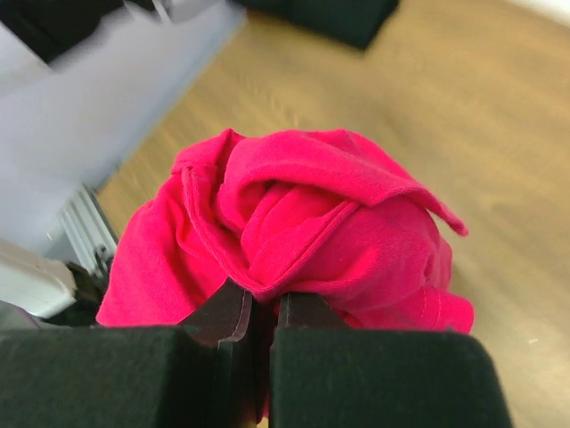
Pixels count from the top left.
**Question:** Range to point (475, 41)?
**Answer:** 478 mm.

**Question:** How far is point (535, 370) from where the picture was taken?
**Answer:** 365 mm.

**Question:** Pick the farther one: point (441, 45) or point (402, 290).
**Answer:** Point (441, 45).

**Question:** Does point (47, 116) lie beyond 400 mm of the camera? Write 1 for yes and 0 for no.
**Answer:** 1

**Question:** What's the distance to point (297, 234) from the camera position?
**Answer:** 105 mm.

